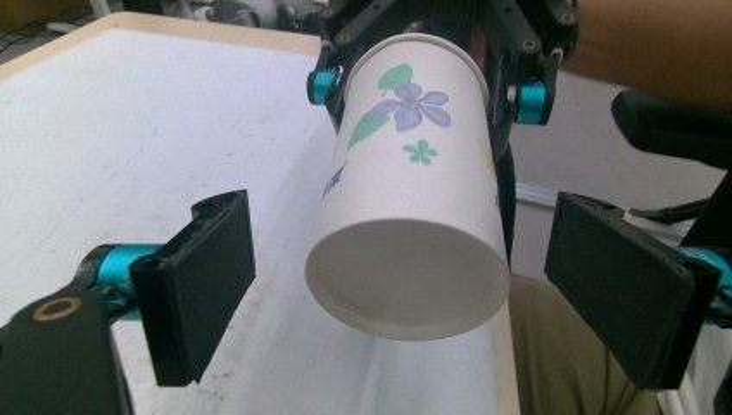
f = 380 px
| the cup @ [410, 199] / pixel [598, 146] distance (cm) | 156 |
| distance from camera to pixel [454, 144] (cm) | 11 |
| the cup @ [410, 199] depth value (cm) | 9 |
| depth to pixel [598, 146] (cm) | 139 |
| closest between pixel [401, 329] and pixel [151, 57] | pixel [401, 329] |
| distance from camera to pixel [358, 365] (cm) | 21 |
